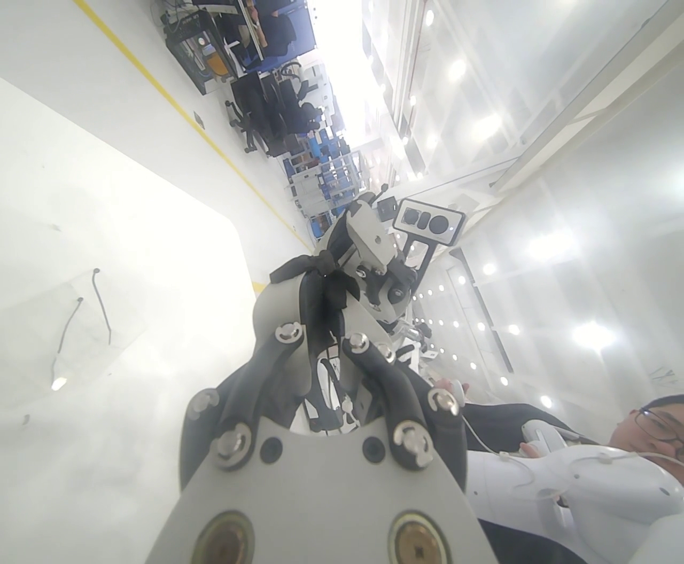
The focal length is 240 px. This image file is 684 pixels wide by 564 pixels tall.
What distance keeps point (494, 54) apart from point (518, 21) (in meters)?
0.800

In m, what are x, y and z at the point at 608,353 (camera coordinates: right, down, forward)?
(6.854, 1.786, 5.824)

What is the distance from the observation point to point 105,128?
3.964 feet

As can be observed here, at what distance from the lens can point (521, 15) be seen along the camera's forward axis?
5129mm

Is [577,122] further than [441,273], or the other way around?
[441,273]

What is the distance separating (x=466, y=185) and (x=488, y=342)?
5326 millimetres

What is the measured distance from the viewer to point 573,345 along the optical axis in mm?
6541

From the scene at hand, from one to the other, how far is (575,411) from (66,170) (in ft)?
34.166

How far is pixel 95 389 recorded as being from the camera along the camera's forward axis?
27.3 centimetres

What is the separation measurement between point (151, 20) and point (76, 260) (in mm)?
2931

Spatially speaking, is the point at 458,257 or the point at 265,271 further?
the point at 458,257

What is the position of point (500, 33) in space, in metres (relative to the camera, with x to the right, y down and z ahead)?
(4.089, -5.893, 5.674)

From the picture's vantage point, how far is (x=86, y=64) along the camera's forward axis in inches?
47.89

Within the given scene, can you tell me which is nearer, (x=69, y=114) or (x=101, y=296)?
(x=101, y=296)

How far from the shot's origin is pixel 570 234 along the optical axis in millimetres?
5936

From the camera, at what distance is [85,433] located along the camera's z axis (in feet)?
0.824

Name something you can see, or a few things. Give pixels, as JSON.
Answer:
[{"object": "clear sheet", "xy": [37, 316]}]

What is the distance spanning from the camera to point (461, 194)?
7.467 meters
